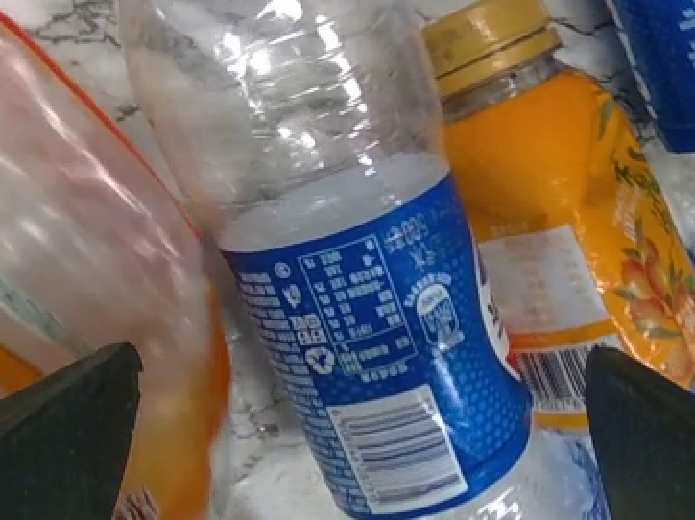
forward TCP travel left to the blue-labelled bottle near (279, 68): 4.7 centimetres.
the crushed orange-labelled bottle near (586, 260) left-right relation to gripper: Right.
the crushed orange-labelled bottle near (586, 260) depth: 18.2 centimetres.
the blue-labelled bottle near (279, 68) left/right of gripper: Left.
